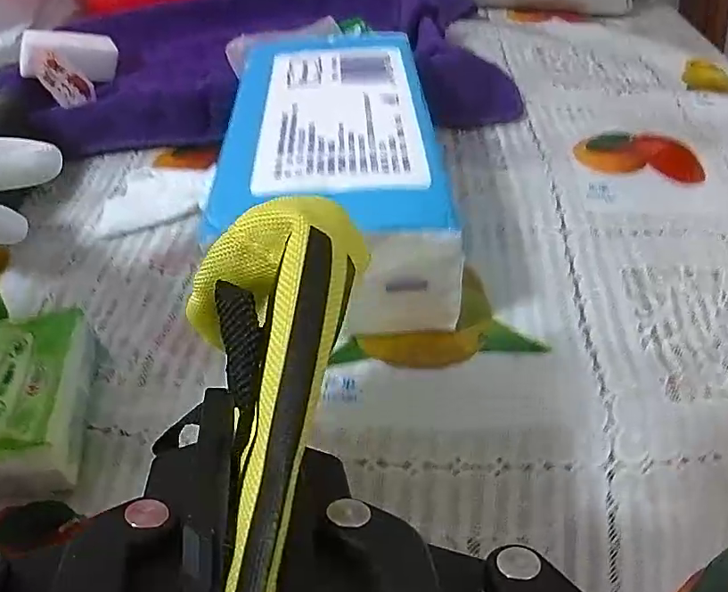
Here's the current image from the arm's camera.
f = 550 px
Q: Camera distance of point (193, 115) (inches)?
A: 11.8
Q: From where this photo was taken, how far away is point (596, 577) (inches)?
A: 5.8
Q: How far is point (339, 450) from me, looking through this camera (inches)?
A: 7.1
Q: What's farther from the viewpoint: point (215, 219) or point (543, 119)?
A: point (543, 119)
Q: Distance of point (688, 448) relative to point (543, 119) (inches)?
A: 8.5
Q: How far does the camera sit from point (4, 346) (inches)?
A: 7.2
